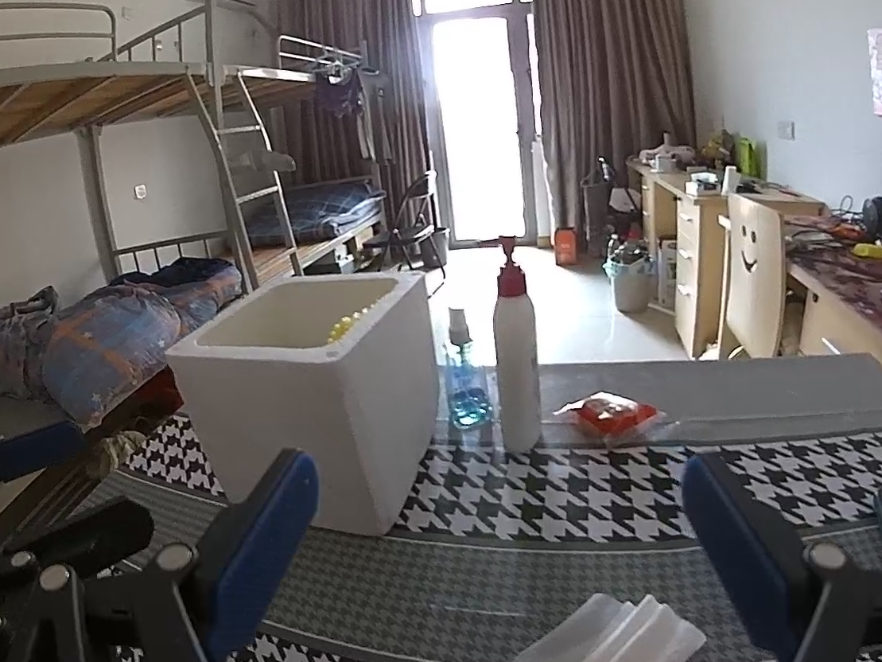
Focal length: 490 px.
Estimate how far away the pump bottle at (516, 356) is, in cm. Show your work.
Physical size: about 19.4 cm
Endpoints: (508, 237), (523, 451)
Size in the image = sqrt((523 - 508)^2 + (451 - 237)^2) = 215 px
Distance = focal length * physical size / size in the image = 490 * 19.4 / 215 = 44.2 cm
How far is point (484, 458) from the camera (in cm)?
44.2
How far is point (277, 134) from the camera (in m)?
3.653
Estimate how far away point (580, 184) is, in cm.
366.1
